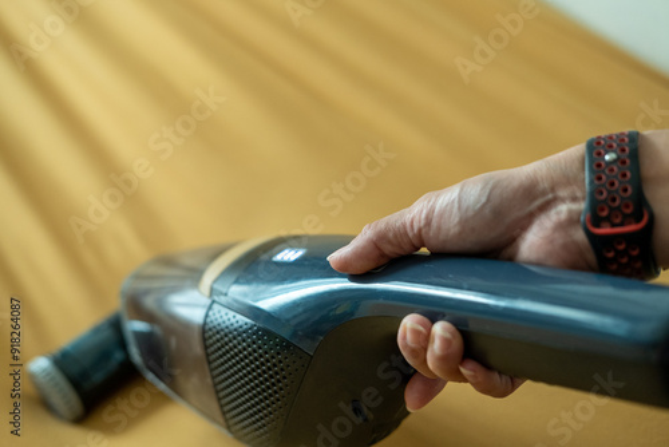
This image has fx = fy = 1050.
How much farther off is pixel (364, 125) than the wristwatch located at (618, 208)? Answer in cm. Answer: 25.3 centimetres
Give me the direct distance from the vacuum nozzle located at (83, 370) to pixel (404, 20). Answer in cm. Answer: 32.8 centimetres
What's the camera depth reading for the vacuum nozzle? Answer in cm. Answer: 54.5 centimetres
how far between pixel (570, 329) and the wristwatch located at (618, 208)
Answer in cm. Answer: 8.5 centimetres
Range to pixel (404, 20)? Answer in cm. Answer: 71.6 centimetres
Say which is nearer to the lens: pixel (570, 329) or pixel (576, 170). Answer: Pixel (570, 329)
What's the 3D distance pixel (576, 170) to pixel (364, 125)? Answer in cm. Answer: 24.8 centimetres
